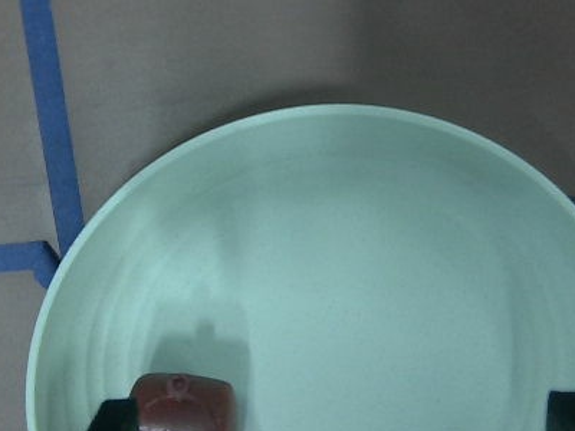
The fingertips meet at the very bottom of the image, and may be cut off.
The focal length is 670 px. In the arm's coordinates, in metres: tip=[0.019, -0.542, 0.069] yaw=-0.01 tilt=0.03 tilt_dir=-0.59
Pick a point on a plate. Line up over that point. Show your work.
Plate: pixel (391, 286)
Spot straight below the gripper: (318, 314)
Gap right in the image ≈ 0.026 m
Gap up in the image ≈ 0.009 m
Image right, in the arm's axes = (cos(yaw), sin(yaw)) = (cos(-0.01), sin(-0.01)) = (1.000, -0.010)
Image up, in the arm's axes = (-sin(yaw), cos(yaw)) = (0.010, 1.000)
Move = gap right × image right + gap up × image up = 0.026 × (1.000, -0.010) + 0.009 × (0.010, 1.000) = (0.026, 0.009) m
Goal = tip + move = (0.019, -0.542) + (0.026, 0.009) = (0.045, -0.533) m
Length of the move = √(0.026² + 0.009²) = 0.028 m
Lined up before the move (within 0.02 m)? 0.028 ≥ 0.02, so no
